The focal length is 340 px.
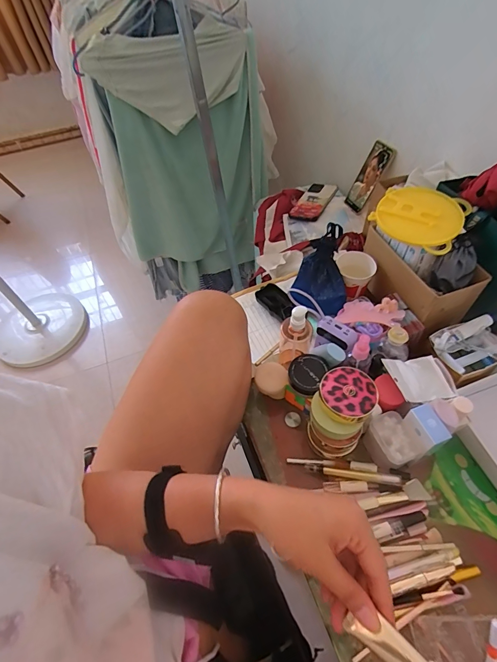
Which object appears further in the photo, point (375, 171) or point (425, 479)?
point (375, 171)

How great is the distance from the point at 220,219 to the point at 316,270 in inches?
23.28

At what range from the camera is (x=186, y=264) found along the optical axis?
121.4 cm

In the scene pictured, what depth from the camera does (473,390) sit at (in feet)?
1.809

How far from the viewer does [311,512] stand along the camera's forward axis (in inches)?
11.21

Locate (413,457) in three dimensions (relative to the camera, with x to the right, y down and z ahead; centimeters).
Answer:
(21.4, 16.5, 44.7)

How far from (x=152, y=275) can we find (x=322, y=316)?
34.98 inches

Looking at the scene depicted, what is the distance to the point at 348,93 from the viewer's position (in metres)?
0.884

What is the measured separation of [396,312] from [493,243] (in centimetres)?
17.8

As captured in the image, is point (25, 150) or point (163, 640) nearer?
point (163, 640)

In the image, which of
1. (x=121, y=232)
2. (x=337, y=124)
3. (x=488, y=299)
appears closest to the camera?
(x=488, y=299)

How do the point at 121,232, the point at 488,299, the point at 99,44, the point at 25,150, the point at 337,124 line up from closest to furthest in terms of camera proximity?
1. the point at 488,299
2. the point at 99,44
3. the point at 337,124
4. the point at 121,232
5. the point at 25,150

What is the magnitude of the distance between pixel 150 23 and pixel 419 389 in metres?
0.938

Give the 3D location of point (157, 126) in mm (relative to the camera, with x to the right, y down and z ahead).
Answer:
(-226, -509, 857)

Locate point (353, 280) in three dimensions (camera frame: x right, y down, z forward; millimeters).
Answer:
(192, -93, 628)

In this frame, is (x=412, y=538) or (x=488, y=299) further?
(x=488, y=299)

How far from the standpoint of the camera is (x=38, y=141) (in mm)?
2130

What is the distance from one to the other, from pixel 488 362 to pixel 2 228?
2297mm

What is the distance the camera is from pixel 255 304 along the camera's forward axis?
2.258 ft

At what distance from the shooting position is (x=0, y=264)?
2.065 metres

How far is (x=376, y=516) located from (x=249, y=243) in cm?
98.5

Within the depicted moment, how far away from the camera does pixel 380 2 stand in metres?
0.723

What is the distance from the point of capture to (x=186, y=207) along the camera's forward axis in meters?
1.084
